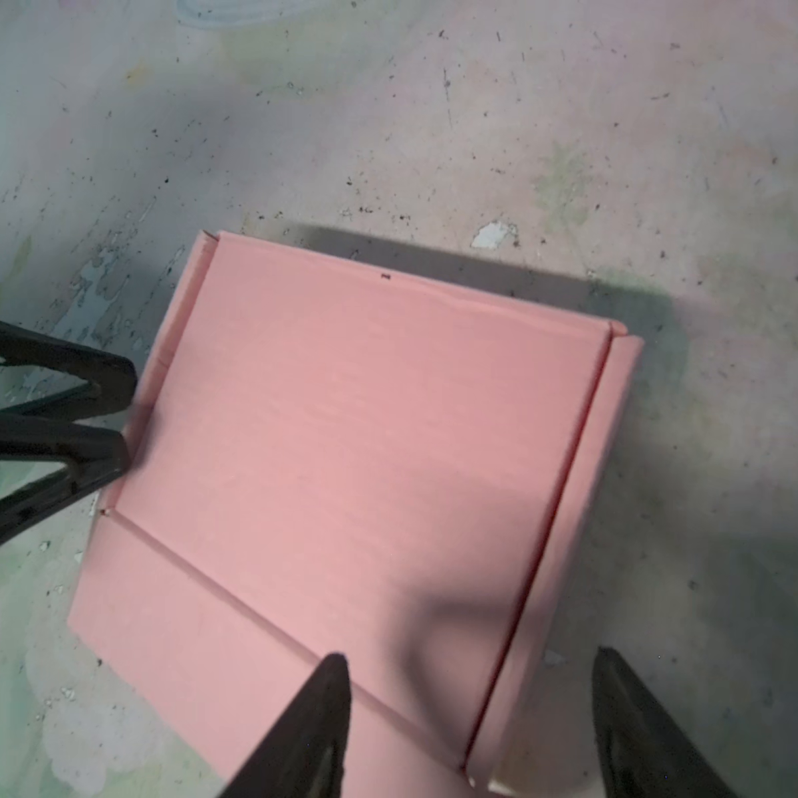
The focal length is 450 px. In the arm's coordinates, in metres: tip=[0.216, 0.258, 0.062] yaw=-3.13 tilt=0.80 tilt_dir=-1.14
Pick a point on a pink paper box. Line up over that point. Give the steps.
Pink paper box: pixel (375, 422)
Going straight down, the gripper lands at: (474, 665)
Gap right in the image ≈ -0.027 m
Gap up in the image ≈ 0.055 m
Image right, in the arm's axes = (cos(yaw), sin(yaw)) = (cos(-3.13), sin(-3.13)) = (-1.000, -0.012)
Image up, in the arm's axes = (-sin(yaw), cos(yaw)) = (0.012, -1.000)
Move = gap right × image right + gap up × image up = -0.027 × (-1.000, -0.012) + 0.055 × (0.012, -1.000) = (0.028, -0.055) m
Goal = tip + move = (0.216, 0.258) + (0.028, -0.055) = (0.244, 0.203) m
Length of the move = √(0.028² + (-0.055)²) = 0.062 m
Lined up already (within 0.02 m)? 0.062 ≥ 0.02, so no
